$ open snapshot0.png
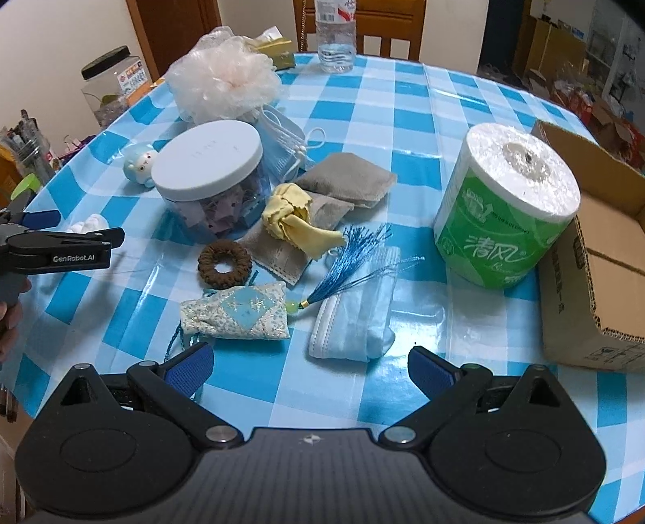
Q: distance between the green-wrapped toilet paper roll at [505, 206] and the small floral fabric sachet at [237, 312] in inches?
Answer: 7.4
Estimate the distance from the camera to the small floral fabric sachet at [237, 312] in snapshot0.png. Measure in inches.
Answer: 7.7
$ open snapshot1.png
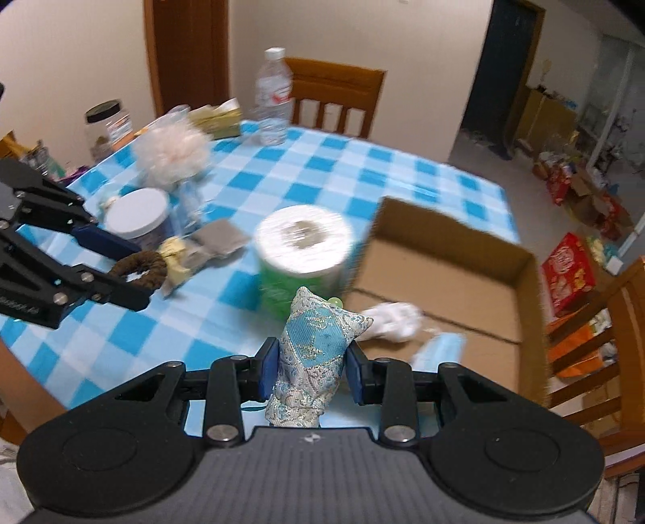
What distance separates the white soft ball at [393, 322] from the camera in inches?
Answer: 12.4
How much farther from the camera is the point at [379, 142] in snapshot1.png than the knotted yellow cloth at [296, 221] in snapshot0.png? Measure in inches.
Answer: 73.2
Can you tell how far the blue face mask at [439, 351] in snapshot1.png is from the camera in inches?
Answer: 11.5
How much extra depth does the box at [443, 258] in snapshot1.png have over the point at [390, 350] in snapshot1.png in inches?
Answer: 3.9
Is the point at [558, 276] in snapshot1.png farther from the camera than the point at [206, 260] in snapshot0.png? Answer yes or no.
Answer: Yes.
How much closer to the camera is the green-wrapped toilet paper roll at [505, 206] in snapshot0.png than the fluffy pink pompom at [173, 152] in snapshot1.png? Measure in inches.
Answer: 10.9
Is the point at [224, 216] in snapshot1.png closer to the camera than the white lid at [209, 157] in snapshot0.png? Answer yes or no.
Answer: No.
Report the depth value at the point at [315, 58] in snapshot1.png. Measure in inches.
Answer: 67.2
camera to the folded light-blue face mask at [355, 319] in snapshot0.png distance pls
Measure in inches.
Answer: 7.3
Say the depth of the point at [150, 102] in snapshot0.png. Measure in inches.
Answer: 16.6
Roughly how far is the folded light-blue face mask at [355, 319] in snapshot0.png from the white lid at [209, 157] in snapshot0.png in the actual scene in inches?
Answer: 6.6
